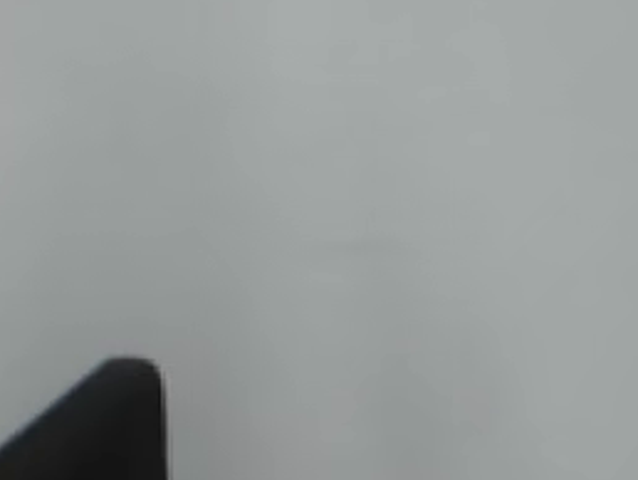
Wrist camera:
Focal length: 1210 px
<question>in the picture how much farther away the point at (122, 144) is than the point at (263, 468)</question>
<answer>approx. 3 inches</answer>
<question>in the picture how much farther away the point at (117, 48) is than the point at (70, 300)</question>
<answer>approx. 2 inches</answer>
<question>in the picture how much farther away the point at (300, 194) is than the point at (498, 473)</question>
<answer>approx. 2 inches</answer>
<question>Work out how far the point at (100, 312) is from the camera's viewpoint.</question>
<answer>approx. 15 inches</answer>
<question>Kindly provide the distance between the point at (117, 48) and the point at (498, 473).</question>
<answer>approx. 8 inches</answer>
